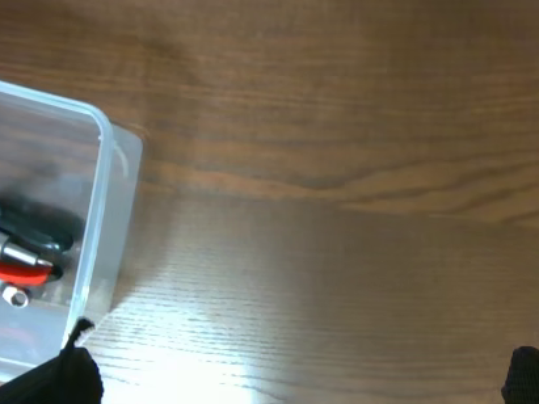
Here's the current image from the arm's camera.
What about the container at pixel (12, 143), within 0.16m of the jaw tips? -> No.
